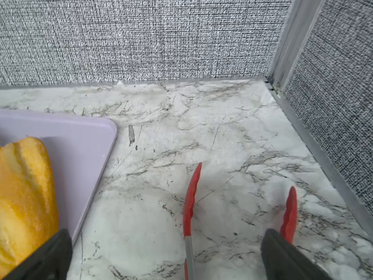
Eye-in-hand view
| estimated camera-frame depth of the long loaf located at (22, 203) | 205 millimetres. |
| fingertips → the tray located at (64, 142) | 291 millimetres. |
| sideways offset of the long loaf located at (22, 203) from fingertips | Left by 149 millimetres. |
